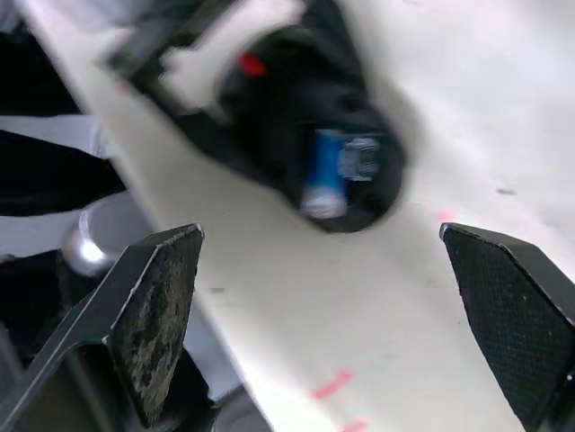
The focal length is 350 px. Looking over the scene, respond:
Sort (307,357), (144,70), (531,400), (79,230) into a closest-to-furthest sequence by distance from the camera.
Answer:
(531,400) < (144,70) < (307,357) < (79,230)

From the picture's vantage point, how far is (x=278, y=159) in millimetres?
156

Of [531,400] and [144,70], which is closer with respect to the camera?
[531,400]

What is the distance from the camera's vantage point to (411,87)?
0.516 ft

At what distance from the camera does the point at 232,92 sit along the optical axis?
167 mm

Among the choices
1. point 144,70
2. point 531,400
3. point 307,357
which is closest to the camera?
point 531,400

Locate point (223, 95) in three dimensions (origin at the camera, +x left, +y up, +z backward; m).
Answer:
(0.030, 0.056, -0.170)

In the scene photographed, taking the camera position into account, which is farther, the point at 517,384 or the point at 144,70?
the point at 144,70

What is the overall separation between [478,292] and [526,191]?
80 millimetres

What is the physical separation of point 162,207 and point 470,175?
156 mm

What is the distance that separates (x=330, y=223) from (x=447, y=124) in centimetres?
6.7

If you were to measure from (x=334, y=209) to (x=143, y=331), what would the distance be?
9.8cm

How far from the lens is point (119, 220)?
35.5 cm

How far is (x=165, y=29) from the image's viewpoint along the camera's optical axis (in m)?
0.13

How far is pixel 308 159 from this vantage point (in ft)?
0.49

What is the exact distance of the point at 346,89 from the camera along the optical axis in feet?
0.49

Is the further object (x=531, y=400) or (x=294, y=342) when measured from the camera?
(x=294, y=342)

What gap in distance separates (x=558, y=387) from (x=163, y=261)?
7.7 centimetres

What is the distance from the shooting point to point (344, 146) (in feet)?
0.47

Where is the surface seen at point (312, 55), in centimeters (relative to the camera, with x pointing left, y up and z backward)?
(-1.2, 7.0, -15.5)

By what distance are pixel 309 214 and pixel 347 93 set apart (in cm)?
5.4

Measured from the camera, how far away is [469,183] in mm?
146

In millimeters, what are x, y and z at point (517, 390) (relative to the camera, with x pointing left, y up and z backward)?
(-47, -36, -69)
